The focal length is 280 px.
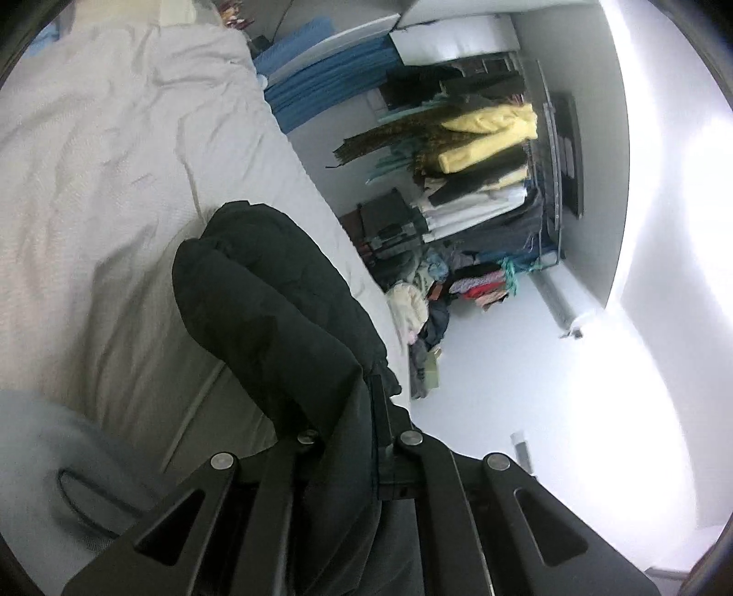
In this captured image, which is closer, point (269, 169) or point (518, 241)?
point (269, 169)

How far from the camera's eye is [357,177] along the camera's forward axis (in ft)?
7.958

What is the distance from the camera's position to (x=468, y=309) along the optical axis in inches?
103.17

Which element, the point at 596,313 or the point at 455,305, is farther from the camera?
the point at 455,305

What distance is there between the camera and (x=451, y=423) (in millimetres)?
1990

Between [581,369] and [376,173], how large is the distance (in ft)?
7.293

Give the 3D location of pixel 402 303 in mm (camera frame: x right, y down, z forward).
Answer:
(331, -37, 2302)

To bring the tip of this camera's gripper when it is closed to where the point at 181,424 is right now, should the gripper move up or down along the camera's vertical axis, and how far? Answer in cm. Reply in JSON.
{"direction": "down", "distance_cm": 9.7}

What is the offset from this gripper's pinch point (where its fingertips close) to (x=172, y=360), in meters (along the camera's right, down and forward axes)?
(-0.219, 0.025, 0.141)

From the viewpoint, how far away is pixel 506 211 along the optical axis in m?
1.583

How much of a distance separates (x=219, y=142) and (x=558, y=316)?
8.791 ft

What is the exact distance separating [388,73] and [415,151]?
61.6cm

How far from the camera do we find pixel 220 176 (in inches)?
18.38

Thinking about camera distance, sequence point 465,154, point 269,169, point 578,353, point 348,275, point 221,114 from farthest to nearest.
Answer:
point 578,353, point 465,154, point 348,275, point 269,169, point 221,114

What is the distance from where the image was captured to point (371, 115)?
195.3 cm

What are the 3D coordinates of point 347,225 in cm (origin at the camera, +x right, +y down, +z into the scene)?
(-13.3, -75.9, 252.9)

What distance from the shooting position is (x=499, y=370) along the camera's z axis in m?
2.090

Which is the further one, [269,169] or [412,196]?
[412,196]

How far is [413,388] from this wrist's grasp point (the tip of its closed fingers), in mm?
1988

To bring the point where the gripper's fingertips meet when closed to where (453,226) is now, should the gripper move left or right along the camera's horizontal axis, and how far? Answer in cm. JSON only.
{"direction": "right", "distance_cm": 57.8}

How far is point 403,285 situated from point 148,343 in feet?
7.268

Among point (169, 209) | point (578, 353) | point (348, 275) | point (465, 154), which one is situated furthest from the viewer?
point (578, 353)

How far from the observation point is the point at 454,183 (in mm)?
1408

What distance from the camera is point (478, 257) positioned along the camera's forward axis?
2.378m

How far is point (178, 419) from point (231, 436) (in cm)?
8.5

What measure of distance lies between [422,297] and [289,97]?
1999mm

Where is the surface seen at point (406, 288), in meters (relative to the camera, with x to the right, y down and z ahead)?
(0.379, -0.169, 2.358)
